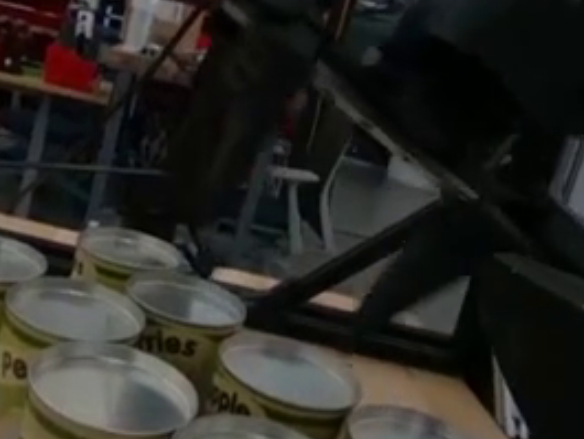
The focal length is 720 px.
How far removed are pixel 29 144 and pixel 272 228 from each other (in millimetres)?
1261

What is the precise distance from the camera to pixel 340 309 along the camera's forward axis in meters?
0.848

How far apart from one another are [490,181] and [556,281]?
0.616 ft

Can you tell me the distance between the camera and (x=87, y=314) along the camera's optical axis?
0.332 m

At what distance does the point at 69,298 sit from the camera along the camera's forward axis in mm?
341

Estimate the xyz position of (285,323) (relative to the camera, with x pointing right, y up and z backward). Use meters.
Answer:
(-0.010, -0.111, -0.791)

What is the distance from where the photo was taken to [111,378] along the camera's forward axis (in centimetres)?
28.7

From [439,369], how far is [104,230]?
47.8 cm

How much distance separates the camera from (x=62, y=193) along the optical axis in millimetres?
3434

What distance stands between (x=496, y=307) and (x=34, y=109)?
3.653m

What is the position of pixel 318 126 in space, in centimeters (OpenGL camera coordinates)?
(11.6, 44.9, -348.6)

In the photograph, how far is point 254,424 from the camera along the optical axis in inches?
11.10

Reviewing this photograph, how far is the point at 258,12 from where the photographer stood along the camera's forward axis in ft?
0.870

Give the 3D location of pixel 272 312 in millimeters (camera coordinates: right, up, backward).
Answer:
(-25, -100, -790)

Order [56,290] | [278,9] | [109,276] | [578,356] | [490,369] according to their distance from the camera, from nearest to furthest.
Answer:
1. [578,356]
2. [278,9]
3. [56,290]
4. [109,276]
5. [490,369]

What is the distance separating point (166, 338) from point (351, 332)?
46.6cm

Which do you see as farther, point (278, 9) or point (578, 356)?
point (278, 9)

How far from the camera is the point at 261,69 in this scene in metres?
0.273

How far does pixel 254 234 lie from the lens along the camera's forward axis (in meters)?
3.413

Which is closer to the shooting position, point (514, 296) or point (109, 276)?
point (514, 296)

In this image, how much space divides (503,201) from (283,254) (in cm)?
312.5

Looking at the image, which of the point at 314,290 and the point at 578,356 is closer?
the point at 578,356

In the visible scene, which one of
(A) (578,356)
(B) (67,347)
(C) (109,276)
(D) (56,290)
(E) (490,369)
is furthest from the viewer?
(E) (490,369)
